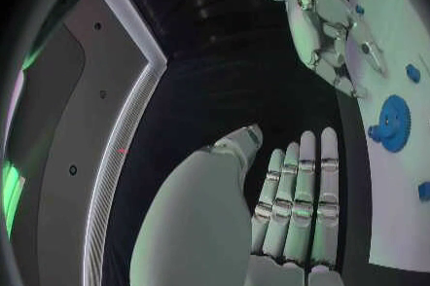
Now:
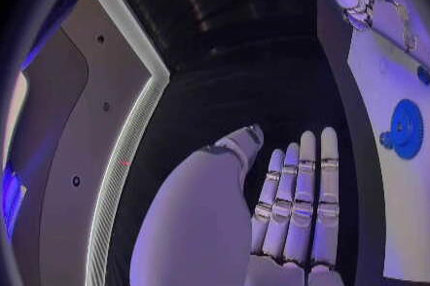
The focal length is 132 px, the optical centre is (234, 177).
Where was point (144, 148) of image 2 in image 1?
[141, 136]
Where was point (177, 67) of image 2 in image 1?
[175, 54]
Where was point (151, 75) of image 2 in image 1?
[148, 62]
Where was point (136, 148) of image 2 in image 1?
[133, 136]
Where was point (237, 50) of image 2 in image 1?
[237, 39]
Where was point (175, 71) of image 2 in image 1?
[173, 58]
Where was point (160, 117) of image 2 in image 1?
[156, 104]
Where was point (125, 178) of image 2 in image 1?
[122, 166]
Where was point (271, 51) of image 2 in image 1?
[271, 42]
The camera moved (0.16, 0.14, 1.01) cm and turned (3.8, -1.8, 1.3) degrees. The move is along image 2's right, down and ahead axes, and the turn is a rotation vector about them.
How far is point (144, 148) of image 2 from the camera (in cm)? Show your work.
Match in image 1: (141, 136)
Lens distortion: too large to triangulate
Depth by eye ≈ 96.9 cm
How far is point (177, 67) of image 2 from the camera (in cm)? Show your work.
Match in image 1: (175, 54)
Lens distortion: too large to triangulate
Depth by eye ≈ 127.5 cm
